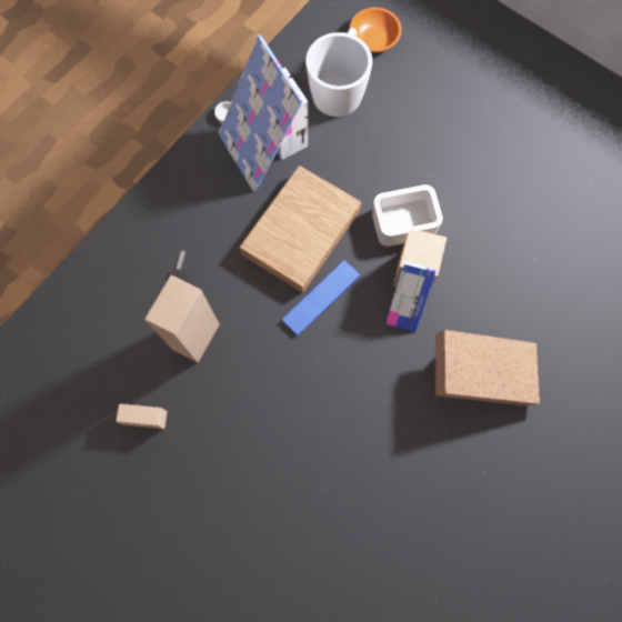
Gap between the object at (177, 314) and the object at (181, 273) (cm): 4.8cm
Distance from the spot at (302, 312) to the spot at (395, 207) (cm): 22.0cm
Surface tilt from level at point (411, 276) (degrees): 57 degrees
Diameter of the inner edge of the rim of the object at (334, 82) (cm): 8.9cm
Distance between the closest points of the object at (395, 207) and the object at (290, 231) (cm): 2.0cm
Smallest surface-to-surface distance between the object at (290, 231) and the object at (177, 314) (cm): 10.7cm
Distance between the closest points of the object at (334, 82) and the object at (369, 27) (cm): 1.1cm
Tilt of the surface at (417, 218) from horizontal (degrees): 0 degrees
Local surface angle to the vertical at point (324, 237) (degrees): 90 degrees
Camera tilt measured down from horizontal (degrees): 74 degrees
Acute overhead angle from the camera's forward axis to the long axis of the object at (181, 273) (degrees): 12 degrees
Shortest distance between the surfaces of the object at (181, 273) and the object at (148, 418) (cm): 18.8cm
